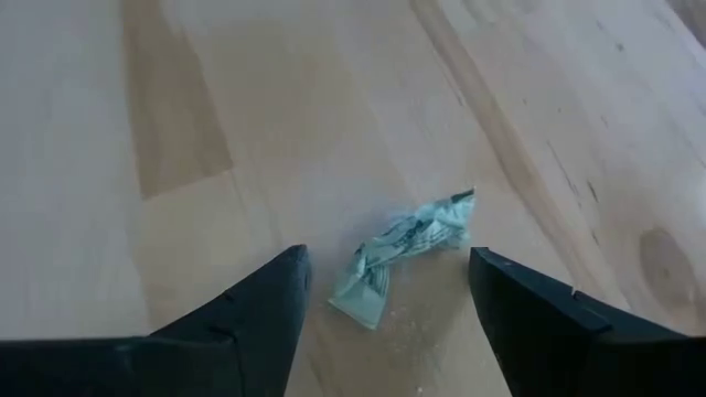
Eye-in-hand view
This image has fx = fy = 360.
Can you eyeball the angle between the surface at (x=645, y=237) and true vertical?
90°
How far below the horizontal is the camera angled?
74°
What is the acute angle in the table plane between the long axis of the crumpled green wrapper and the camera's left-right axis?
41°
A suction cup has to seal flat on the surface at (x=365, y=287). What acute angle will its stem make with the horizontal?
76°
